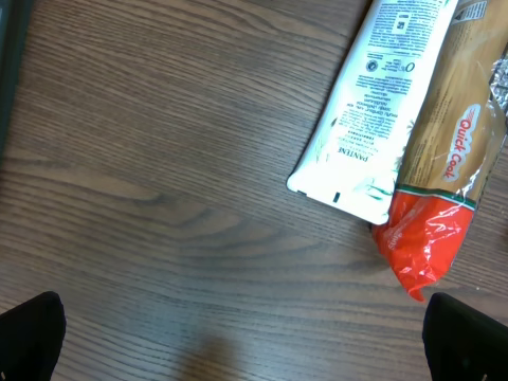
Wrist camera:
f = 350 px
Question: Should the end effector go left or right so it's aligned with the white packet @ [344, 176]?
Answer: Right.

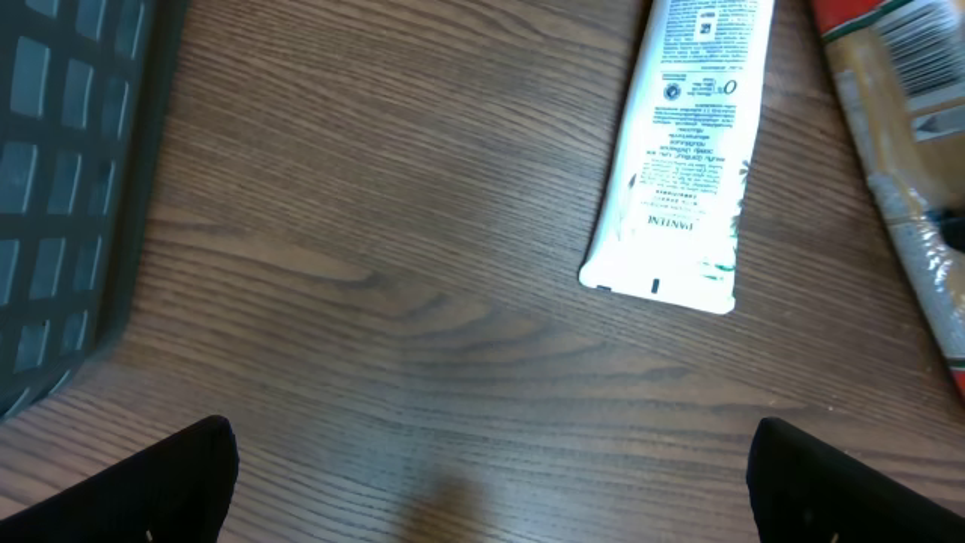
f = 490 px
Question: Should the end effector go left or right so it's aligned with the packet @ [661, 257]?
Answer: Right.

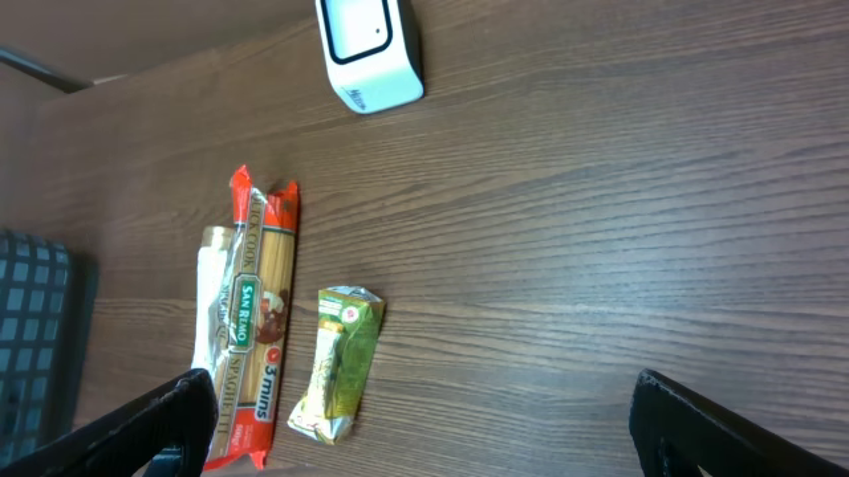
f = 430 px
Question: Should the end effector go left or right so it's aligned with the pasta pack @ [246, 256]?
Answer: Left.

